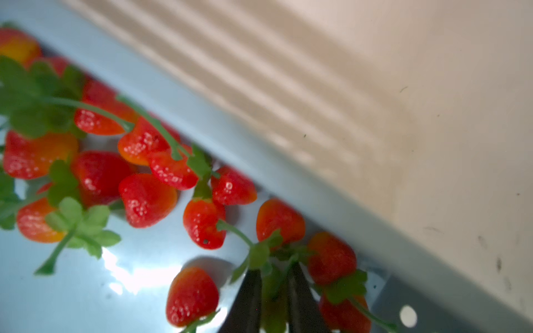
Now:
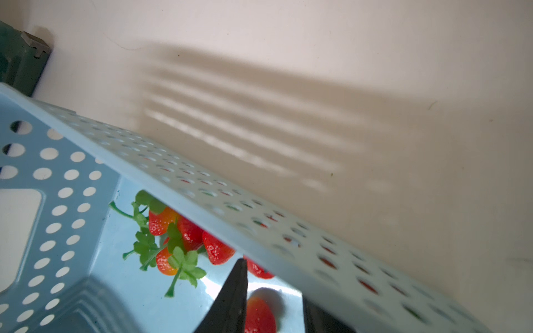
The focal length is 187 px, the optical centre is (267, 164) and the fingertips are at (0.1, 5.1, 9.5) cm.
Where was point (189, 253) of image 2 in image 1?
[93, 208]
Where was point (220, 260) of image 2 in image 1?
[148, 221]
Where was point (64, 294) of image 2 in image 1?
out of view
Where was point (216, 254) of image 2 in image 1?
[142, 213]
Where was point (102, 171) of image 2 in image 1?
out of view
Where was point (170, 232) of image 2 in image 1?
[56, 174]
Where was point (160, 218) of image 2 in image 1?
[33, 151]
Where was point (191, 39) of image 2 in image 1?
out of view
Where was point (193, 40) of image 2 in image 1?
out of view
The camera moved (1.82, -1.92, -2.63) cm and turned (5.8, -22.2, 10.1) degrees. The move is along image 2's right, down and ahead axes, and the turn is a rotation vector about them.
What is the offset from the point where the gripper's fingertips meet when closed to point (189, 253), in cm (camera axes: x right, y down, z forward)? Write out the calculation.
Match in image 1: (93, 208)
Lens distortion: small, but non-square pixels can throw off triangulation
Depth ≈ 13.3 cm
Right of the camera ≈ -5.6 cm
Down from the camera ≈ 5.9 cm
From the fingertips = (right, down, depth) - fingertips = (-5.6, 5.9, 13.3) - (0.1, 5.1, 9.5) = (-5.7, 0.8, 3.8) cm
Between the fingers? no
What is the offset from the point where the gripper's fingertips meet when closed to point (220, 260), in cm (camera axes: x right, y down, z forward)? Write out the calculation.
Match in image 1: (148, 221)
Lens distortion: small
Without the rotation = (148, 221) rotated by (-5.8, 22.2, -10.1) degrees = (242, 245)
Disparity in x = 242 - 220 = 22 px
Pixels from centre = 242 - 267 = -25 px
Depth = (focal length * move right - pixels from centre * move ahead) / disparity = (187 * 1.82 - (-25) * (-2.63)) / 22 = (340.34 - 65.75) / 22 = 274.59 / 22 = 12.5 cm
Right of the camera ≈ -3.1 cm
Down from the camera ≈ 6.0 cm
From the fingertips = (right, down, depth) - fingertips = (-3.1, 6.0, 12.5) - (0.1, 5.1, 9.5) = (-3.2, 0.9, 3.0) cm
Between the fingers? no
